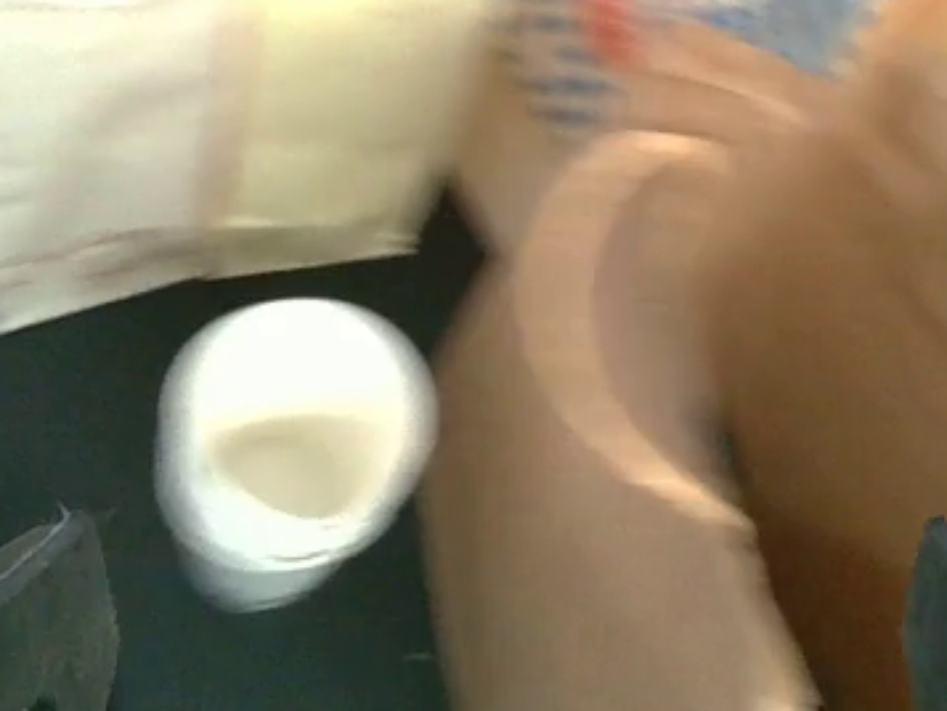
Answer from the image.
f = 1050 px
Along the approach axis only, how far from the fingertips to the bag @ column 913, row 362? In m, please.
Approx. 0.258 metres.
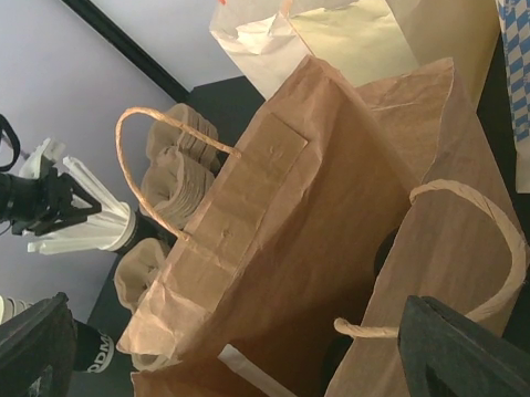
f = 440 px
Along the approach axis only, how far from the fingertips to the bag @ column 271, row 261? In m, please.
Approx. 0.215 metres.
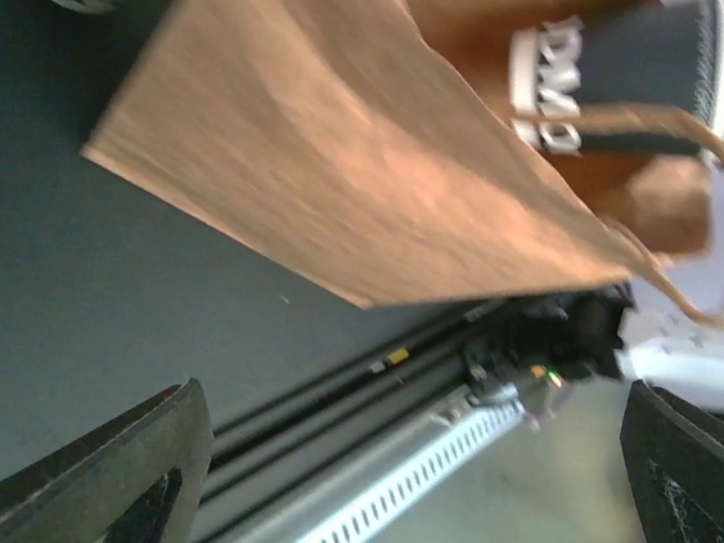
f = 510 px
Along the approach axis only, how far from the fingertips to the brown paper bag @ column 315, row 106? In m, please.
Approx. 0.145 metres.
